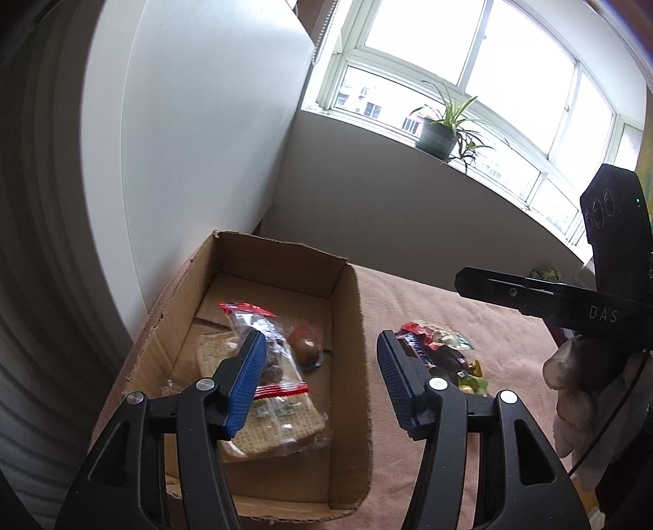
camera to the wrapped cracker pack at (281, 428) distance pls
No need to be exact. Roughly 15 cm
Find which of the small round brown sweet at (307, 347) and the potted plant at (440, 130) lies farther from the camera. The potted plant
Give the depth of the white cabinet at (204, 122) relative to the camera. No need to be exact. Roughly 21 cm
I need to know: is the cardboard box at (351, 326) nearer the camera than point (334, 480) is? (Y/N) N
Measure how much further back point (346, 370) is relative to point (166, 120). No need to be exact. Roughly 7 cm
Can you tell how far point (343, 196) is from the camera? No need to be exact. Roughly 75 cm
What distance separates point (268, 435) from the camera? No need to be exact. Roughly 14 cm
Quick check: how far is the white cabinet at (204, 122) from point (346, 370)? No need to be exact. Roughly 29 cm
